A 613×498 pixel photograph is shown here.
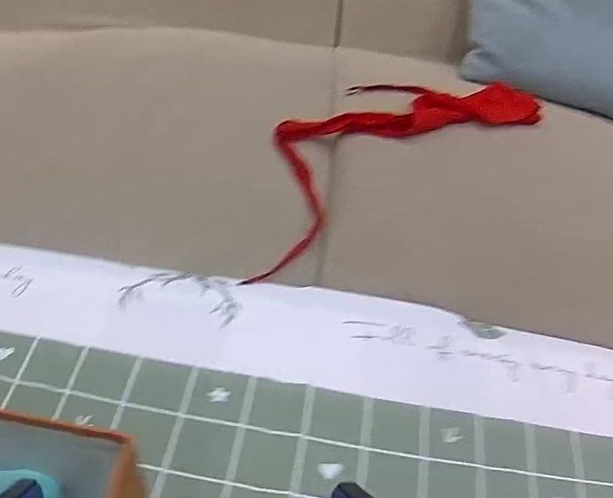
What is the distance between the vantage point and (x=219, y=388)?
45.3 cm

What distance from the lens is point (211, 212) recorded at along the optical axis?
24.88 inches

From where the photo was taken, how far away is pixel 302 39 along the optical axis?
1.074m

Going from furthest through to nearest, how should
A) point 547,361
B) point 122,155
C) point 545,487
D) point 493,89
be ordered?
1. point 493,89
2. point 122,155
3. point 547,361
4. point 545,487

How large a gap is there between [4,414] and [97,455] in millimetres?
58

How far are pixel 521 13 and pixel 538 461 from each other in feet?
2.452

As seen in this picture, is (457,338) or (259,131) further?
(259,131)

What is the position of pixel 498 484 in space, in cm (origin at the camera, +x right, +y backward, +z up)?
(15.4, -41.6, -17.1)

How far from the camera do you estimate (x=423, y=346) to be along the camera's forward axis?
512mm

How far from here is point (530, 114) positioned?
82.1cm

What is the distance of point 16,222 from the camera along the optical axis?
1.952 feet

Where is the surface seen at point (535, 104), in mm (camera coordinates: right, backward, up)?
(351, -838, 226)

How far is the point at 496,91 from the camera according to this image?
33.12 inches

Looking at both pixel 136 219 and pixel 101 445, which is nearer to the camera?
pixel 101 445

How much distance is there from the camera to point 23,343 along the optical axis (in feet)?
1.509

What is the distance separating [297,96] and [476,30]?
0.354 m

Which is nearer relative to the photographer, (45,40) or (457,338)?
(457,338)

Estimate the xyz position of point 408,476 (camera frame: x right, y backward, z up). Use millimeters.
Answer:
(80, -412, -163)

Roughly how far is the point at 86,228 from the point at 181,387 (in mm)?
238

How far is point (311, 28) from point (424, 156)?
0.463m

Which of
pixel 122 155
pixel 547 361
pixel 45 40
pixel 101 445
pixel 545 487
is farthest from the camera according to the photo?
pixel 45 40

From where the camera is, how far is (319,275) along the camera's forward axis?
59.8 cm

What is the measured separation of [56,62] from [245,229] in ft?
1.736
